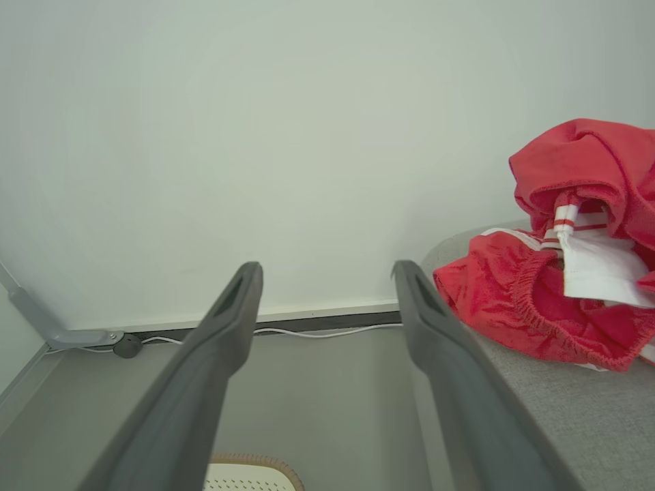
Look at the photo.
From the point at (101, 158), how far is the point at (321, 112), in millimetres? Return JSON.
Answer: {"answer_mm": 377}
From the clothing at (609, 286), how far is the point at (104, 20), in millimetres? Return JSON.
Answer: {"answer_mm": 615}
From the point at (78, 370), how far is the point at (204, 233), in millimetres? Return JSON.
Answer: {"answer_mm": 474}
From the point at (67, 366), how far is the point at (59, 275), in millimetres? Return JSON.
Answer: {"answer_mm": 236}
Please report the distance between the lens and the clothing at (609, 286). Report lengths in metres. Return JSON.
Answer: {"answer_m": 0.201}
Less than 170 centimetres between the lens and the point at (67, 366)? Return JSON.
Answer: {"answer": true}
